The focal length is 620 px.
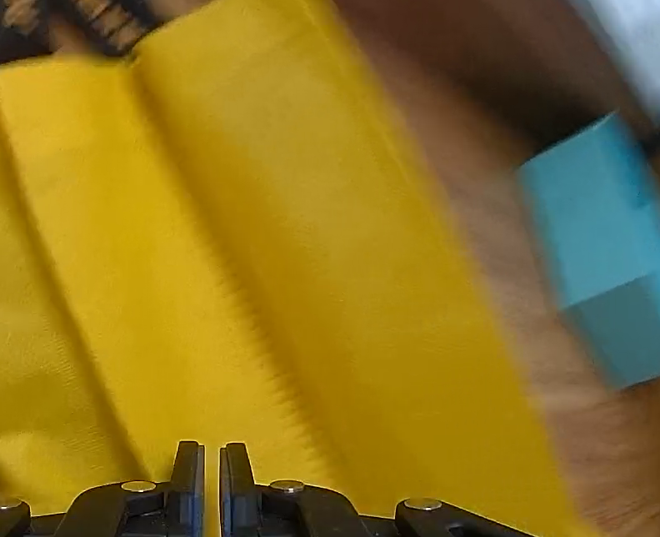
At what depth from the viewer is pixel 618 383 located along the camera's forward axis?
0.502m

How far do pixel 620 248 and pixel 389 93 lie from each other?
0.235 metres

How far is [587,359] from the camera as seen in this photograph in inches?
17.83

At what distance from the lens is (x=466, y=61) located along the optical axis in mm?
493

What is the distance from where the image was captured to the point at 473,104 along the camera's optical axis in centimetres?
48.7

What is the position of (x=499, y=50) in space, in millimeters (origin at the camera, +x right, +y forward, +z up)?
(150, 489, 184)

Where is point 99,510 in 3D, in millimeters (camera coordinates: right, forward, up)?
(-35, 87, -38)

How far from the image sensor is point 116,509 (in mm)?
89

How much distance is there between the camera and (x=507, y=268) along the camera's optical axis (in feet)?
1.278

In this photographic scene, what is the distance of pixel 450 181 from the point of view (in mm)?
373

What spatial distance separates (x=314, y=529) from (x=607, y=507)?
0.389 meters

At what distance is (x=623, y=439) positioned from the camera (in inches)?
18.29

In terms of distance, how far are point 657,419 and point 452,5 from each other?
46.2cm

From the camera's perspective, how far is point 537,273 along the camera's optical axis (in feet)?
1.419

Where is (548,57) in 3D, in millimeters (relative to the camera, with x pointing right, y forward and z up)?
(203, 508, 188)
